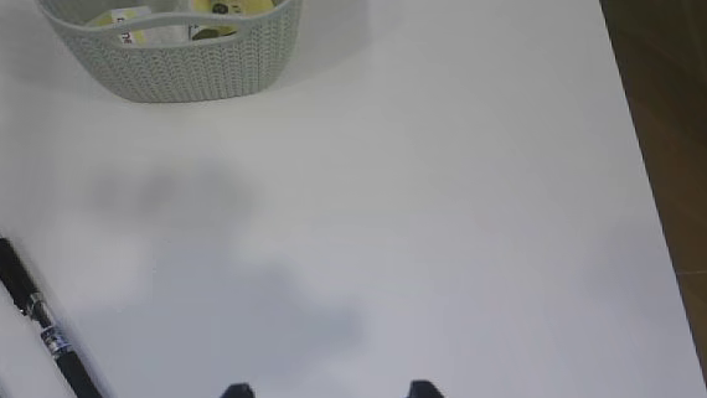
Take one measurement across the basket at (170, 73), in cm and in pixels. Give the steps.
Real span ≈ 12.9 cm
Edge pixels: (71, 50), (292, 50)
Span in pixels = 292 - 71 = 221 px
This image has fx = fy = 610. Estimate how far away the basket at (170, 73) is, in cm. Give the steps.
Distance from the camera = focal length * real span / span in pixels = 610 * 12.9 / 221 = 35.6 cm
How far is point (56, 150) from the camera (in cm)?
40.0
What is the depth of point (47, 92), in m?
0.413
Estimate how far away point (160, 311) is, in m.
0.372
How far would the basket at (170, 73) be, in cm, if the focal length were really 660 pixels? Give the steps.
Distance from the camera = focal length * real span / span in pixels = 660 * 12.9 / 221 = 38.5 cm
